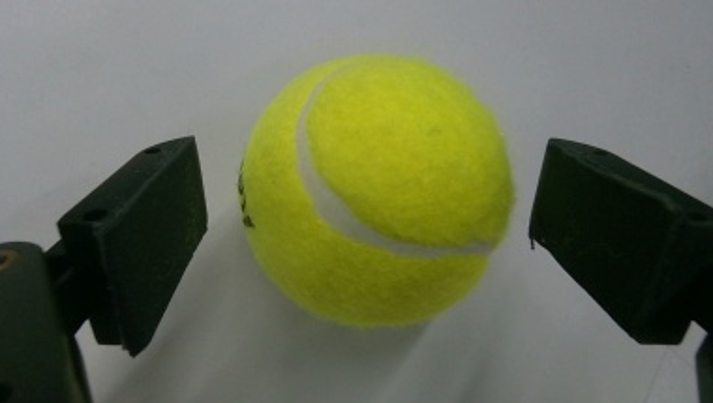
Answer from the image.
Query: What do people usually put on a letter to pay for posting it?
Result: A postage stamp.
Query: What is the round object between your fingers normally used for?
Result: It is normally hit back and forth with rackets in a game of tennis.
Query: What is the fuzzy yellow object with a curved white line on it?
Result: A tennis ball.
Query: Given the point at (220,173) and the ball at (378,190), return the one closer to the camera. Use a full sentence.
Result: Weighing the point at (220,173) against the ball at (378,190) for camera distance, the nearer is the ball at (378,190).
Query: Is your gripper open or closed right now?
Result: It's open.
